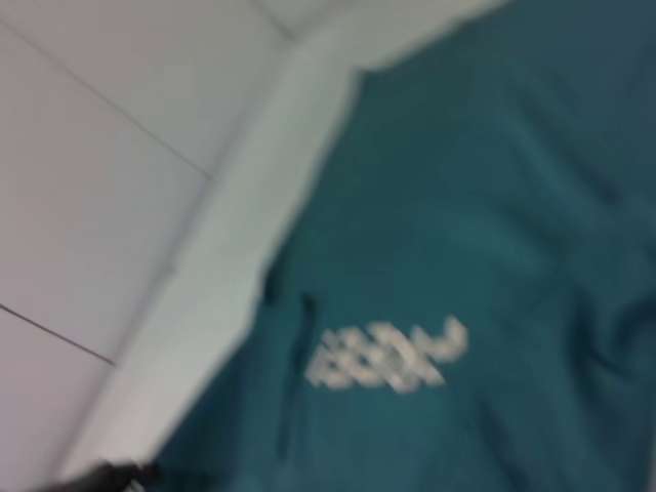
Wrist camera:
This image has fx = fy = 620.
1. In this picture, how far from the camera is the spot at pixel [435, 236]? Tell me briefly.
It's roughly 0.565 m from the lens.
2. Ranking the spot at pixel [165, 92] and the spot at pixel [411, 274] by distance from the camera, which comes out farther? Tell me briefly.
It's the spot at pixel [165, 92].
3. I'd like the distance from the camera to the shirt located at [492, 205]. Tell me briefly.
0.529 m from the camera.
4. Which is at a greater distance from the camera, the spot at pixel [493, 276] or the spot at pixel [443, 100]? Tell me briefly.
The spot at pixel [443, 100] is farther.
